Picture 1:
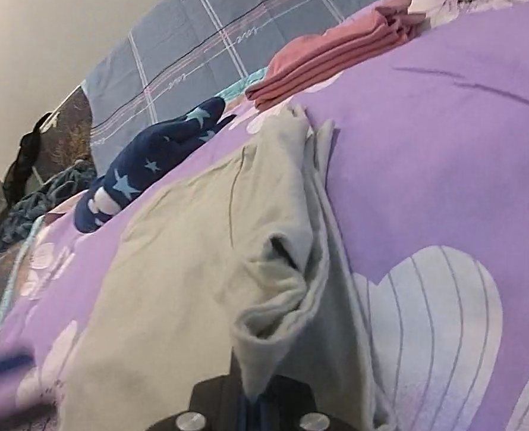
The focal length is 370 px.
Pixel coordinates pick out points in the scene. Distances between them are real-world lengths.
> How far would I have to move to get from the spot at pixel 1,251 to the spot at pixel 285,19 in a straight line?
127.6 cm
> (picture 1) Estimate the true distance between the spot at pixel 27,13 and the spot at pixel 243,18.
106.1 cm
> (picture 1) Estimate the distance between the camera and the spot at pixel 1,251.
113.2 cm
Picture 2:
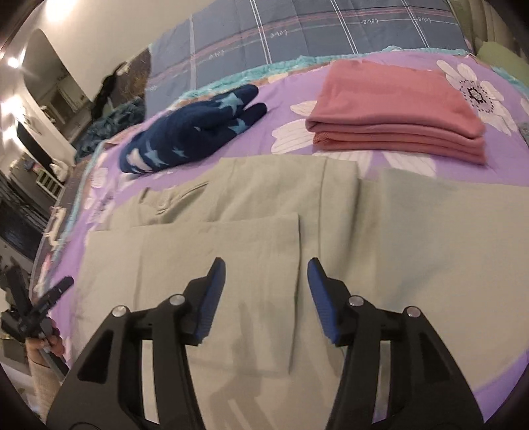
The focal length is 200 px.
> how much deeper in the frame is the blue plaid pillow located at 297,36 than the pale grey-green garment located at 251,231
34.7 cm
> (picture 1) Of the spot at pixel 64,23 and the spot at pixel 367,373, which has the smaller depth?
The spot at pixel 367,373
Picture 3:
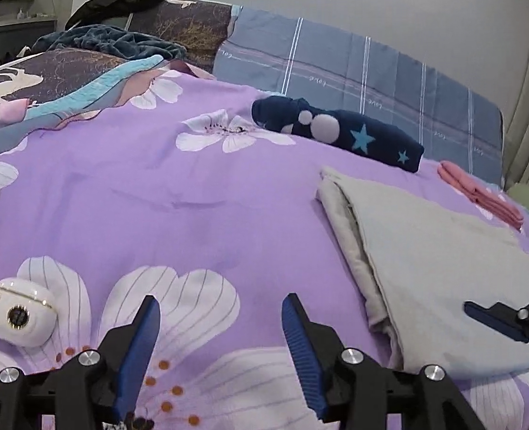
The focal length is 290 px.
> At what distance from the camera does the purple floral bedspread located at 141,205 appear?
25.1 cm
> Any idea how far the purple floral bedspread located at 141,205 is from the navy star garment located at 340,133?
43.0 cm
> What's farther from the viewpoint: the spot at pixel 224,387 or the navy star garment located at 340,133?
The navy star garment located at 340,133
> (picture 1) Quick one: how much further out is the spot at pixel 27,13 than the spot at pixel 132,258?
88.1 cm
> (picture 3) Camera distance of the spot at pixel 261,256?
22.8 cm
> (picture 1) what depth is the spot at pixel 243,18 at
95.2 cm
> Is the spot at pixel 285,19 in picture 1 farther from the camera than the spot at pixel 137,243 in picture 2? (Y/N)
Y
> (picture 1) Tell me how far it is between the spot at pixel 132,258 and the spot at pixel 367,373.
24.8 cm
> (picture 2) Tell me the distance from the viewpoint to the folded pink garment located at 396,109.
13.9 cm
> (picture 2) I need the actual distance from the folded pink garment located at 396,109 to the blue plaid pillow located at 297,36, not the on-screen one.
63.4 cm
